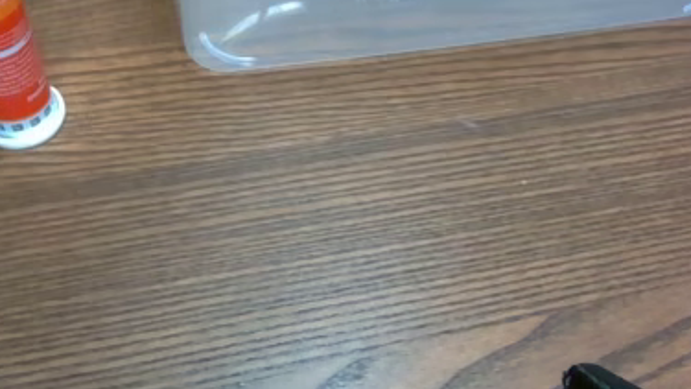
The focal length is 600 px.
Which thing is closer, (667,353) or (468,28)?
(667,353)

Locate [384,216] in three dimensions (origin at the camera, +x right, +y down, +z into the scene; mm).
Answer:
(14, 8, 237)

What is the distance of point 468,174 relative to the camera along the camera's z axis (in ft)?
0.837

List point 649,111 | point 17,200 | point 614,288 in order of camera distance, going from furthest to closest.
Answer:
1. point 649,111
2. point 614,288
3. point 17,200

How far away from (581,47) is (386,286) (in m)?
0.173

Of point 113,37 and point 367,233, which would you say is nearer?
point 367,233

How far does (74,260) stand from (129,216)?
26mm

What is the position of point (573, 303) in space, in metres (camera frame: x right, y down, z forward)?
(0.082, 0.039, 0.229)

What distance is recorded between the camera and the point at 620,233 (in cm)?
25.0

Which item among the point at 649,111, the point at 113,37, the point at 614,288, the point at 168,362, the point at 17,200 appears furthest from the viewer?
the point at 649,111

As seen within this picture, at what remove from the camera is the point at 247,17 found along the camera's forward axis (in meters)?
0.239

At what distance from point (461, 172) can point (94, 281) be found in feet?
0.494

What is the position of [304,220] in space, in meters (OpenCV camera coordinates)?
(-0.016, 0.010, 0.231)

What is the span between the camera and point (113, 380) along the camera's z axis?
18.6cm

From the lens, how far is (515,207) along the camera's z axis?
0.250 metres

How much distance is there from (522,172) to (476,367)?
0.089m

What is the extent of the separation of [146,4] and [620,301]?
24.3 centimetres

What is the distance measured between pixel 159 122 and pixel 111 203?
4.3 centimetres

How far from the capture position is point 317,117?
26.0cm

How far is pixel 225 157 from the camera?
0.241 metres

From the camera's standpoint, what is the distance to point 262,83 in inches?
10.45

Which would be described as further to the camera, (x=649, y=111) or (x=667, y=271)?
(x=649, y=111)

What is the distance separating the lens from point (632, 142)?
10.98 inches
